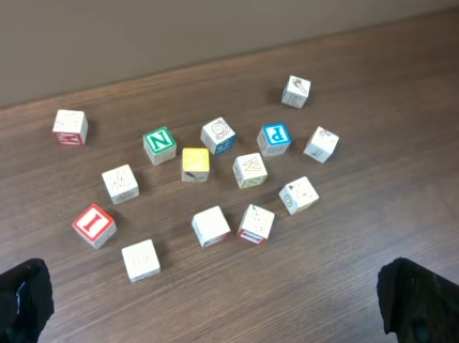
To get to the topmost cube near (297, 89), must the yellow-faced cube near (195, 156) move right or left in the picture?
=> Right
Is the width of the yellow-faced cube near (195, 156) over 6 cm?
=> No
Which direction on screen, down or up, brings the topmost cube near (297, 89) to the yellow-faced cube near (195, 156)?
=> Down
